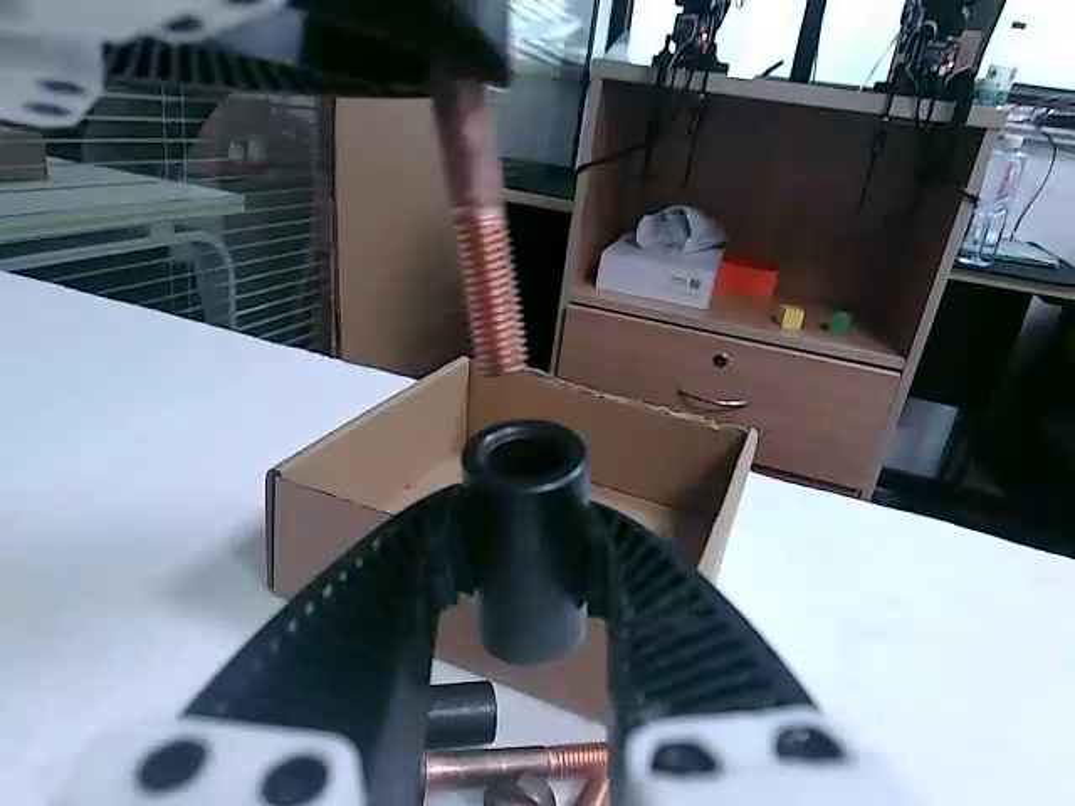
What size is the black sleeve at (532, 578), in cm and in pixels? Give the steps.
Real size ≈ 4.3 cm
Opposite edges: (520, 420), (539, 664)
Apparent size = √((539 − 520)² + (664 − 420)²) = 245 px
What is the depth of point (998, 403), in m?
1.666
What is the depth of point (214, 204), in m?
1.057
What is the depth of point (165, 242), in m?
1.023
